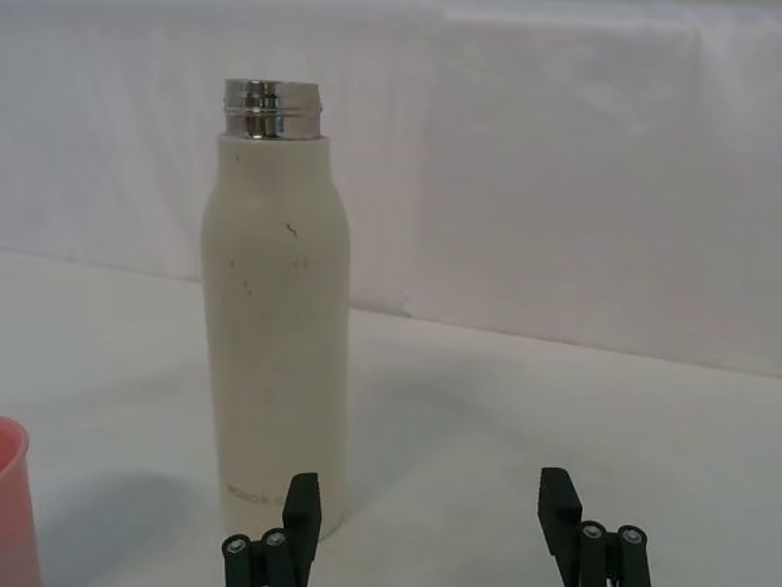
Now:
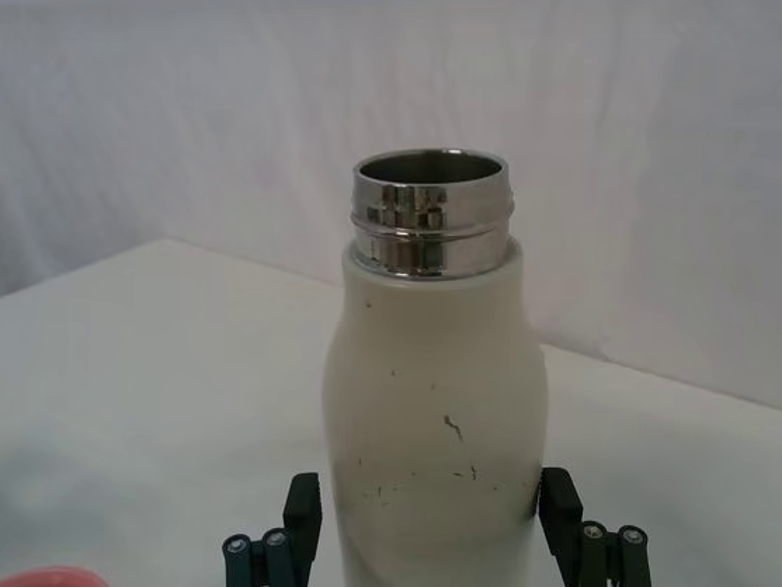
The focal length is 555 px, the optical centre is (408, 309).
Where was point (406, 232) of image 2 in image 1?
[258, 110]
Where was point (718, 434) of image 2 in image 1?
[489, 354]
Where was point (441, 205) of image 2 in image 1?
[279, 93]
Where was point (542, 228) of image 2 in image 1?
[352, 210]
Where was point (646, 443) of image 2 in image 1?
[439, 363]
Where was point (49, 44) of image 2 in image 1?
out of view
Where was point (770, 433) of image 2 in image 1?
[523, 350]
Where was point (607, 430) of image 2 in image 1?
[410, 358]
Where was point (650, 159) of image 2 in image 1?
[426, 152]
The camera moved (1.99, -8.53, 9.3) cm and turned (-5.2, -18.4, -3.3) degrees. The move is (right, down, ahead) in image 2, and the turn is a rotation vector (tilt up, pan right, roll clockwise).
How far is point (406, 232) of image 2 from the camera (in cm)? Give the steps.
Match in image 1: (258, 110)
Lens distortion: small
With the camera's turn undone = (258, 110) rotated by (5.2, 18.4, 3.3) degrees = (451, 55)
Shift in y = 55 - 232 = -177 px
Pixels from centre = 55 - 309 = -254 px
Depth = (focal length · move down - pixels from centre · move ahead) / shift = (555 · (-8.53) - (-254) · 9.3) / (-177) = (-4734.15 - (-2362.2)) / (-177) = -2371.95 / (-177) = 13.4 cm
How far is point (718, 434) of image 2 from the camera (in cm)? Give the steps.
Match in image 1: (489, 354)
Lens distortion: small
With the camera's turn undone = (489, 354) rotated by (5.2, 18.4, 3.3) degrees = (685, 316)
Shift in y = 316 - 434 = -118 px
Pixels from centre = 316 - 309 = 7 px
Depth = (focal length · move down - pixels from centre · move ahead) / shift = (555 · (-8.53) - 7 · 9.3) / (-118) = (-4734.15 - 65.1) / (-118) = -4799.25 / (-118) = 40.7 cm
